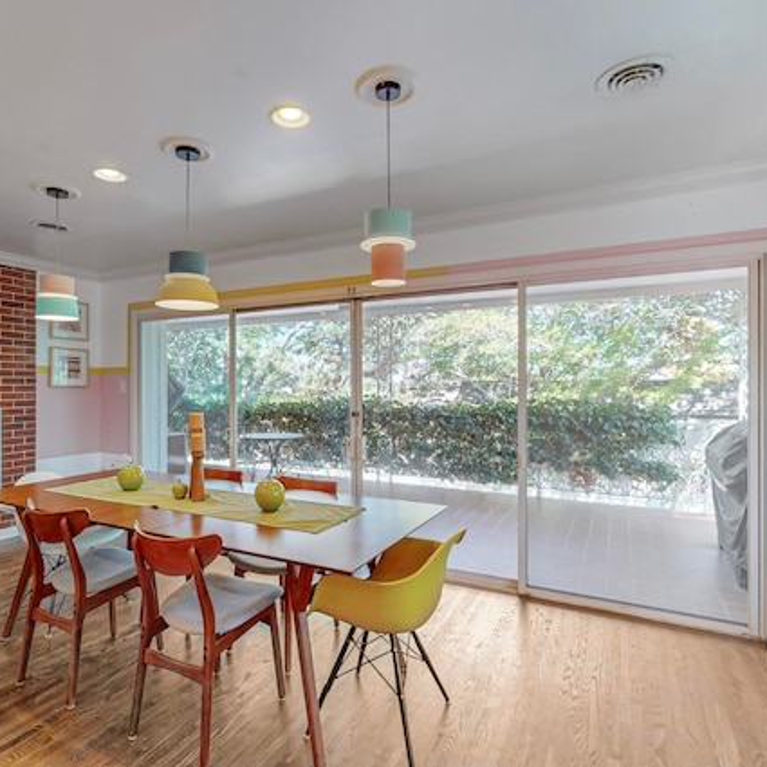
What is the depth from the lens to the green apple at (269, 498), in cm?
228.7
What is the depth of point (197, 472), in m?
2.49
